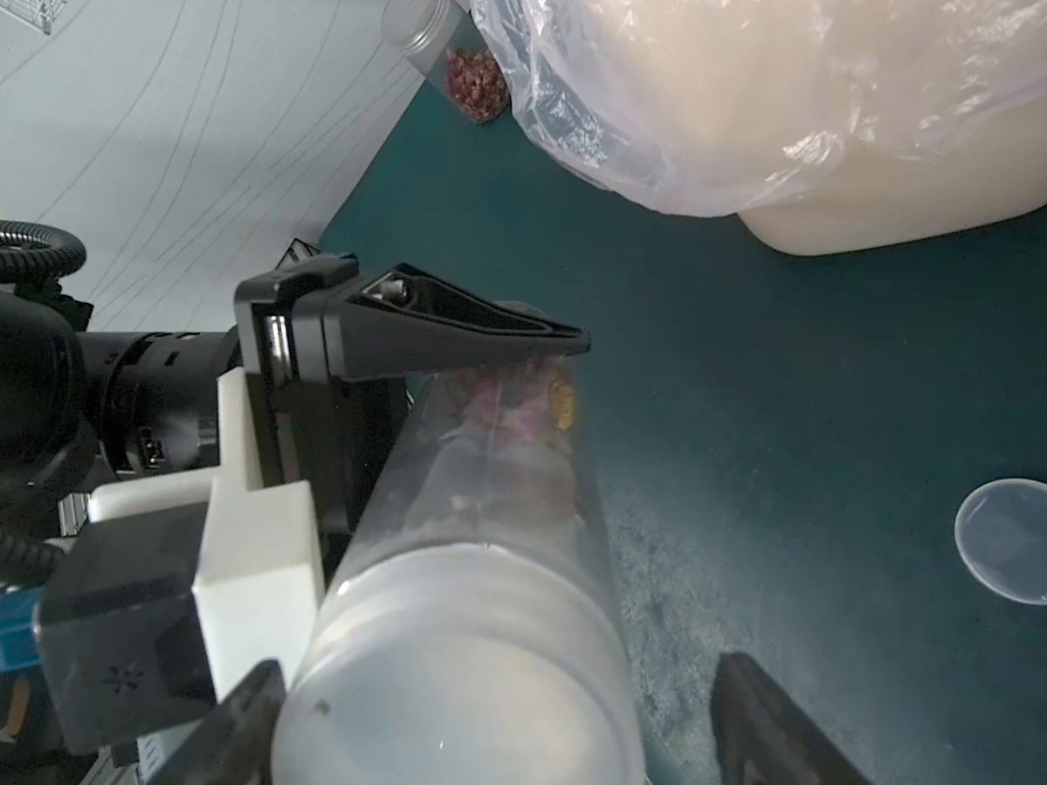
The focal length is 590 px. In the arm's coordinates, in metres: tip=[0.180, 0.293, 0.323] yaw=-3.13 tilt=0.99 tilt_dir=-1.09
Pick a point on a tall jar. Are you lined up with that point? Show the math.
Tall jar: at (479, 501)
Spot straight below the gripper: (500, 693)
Error right in the picture ≈ -0.002 m
Error up in the picture ≈ 0.028 m
Picture right, in the arm's axes = (cos(yaw), sin(yaw)) = (cos(-3.13), sin(-3.13)) = (-1.000, -0.012)
Picture up, in the arm's axes = (-sin(yaw), cos(yaw)) = (0.012, -1.000)
Move = error right * picture right + error up * picture up = -0.002 * (-1.000, -0.012) + 0.028 * (0.012, -1.000) = (0.002, -0.028) m
New position = tip + move = (0.180, 0.293) + (0.002, -0.028) = (0.182, 0.265) m
Length of the move = sqrt(0.002^2 + (-0.028)^2) = 0.028 m
Lined up (within 0.02 m)? 0.028 >= 0.02, so no
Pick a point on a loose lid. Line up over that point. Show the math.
Loose lid: at (1030, 540)
Spot straight below the gripper: (500, 693)
Error right in the picture ≈ 0.107 m
Error up in the picture ≈ 0.043 m
Picture right, in the arm's axes = (cos(yaw), sin(yaw)) = (cos(-3.13), sin(-3.13)) = (-1.000, -0.012)
Picture up, in the arm's axes = (-sin(yaw), cos(yaw)) = (0.012, -1.000)
Move = error right * picture right + error up * picture up = 0.107 * (-1.000, -0.012) + 0.043 * (0.012, -1.000) = (-0.106, -0.044) m
New position = tip + move = (0.180, 0.293) + (-0.106, -0.044) = (0.074, 0.249) m
Length of the move = sqrt((-0.106)^2 + (-0.044)^2) = 0.115 m
Lined up already (within 0.02 m)? 0.115 >= 0.02, so no
